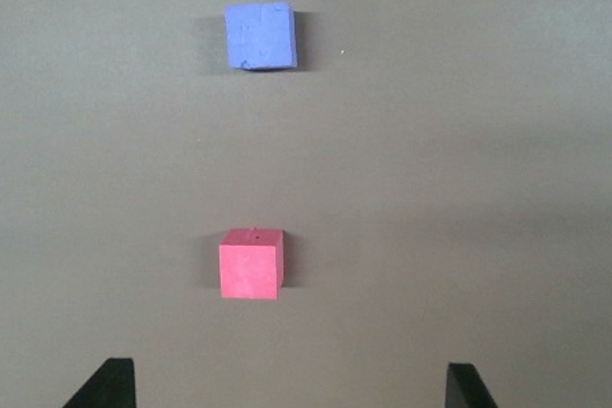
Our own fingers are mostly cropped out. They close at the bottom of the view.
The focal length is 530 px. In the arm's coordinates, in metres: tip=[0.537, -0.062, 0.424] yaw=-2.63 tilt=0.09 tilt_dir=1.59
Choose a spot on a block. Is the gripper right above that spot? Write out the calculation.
Block: at (261, 29)
Where the gripper would land: (331, 185)
Offset right in the image ≈ -0.061 m
Offset up in the image ≈ 0.161 m
Image right, in the arm's axes = (cos(yaw), sin(yaw)) = (cos(-2.63), sin(-2.63)) = (-0.872, -0.490)
Image up, in the arm's axes = (-sin(yaw), cos(yaw)) = (0.490, -0.872)
Move = offset right * image right + offset up * image up = -0.061 * (-0.872, -0.490) + 0.161 * (0.490, -0.872) = (0.132, -0.111) m
New position = tip + move = (0.537, -0.062) + (0.132, -0.111) = (0.669, -0.173) m
Distance to move = sqrt(0.132^2 + (-0.111)^2) = 0.172 m
Lined up (within 0.02 m)? 0.172 >= 0.02, so no
